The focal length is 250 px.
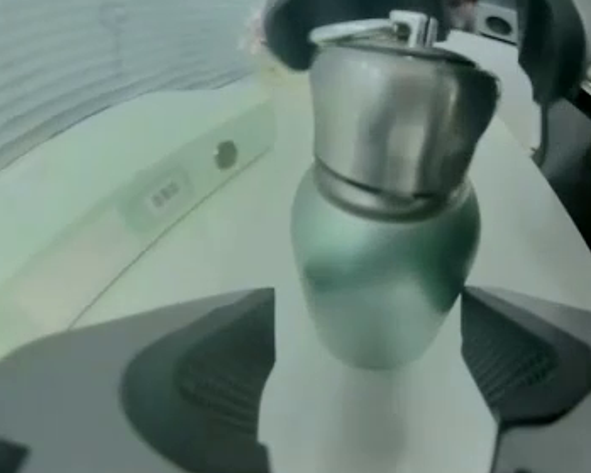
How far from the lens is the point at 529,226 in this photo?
152 millimetres

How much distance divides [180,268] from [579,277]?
27.8 centimetres

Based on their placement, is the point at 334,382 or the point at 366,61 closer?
the point at 366,61

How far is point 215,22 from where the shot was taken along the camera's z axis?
438mm

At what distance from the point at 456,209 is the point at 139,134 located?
0.264 m

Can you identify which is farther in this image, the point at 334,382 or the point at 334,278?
the point at 334,382

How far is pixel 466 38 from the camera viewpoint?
1.520 feet

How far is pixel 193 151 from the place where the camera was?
20.5 cm

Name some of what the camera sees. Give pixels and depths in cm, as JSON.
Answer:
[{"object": "travel cup", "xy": [385, 261], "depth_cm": 5.8}]

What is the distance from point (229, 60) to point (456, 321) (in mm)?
655

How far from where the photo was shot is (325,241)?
63mm

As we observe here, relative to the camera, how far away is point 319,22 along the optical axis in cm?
6.7

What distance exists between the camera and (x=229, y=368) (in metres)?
0.073

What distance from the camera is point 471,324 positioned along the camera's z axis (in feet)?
0.246

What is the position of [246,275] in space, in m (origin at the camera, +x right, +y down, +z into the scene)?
(-0.031, 0.025, 0.173)

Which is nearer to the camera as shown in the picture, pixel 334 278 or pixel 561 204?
pixel 334 278

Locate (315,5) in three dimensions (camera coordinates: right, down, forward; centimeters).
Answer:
(0.2, -7.4, 6.3)

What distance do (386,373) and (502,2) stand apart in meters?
0.196
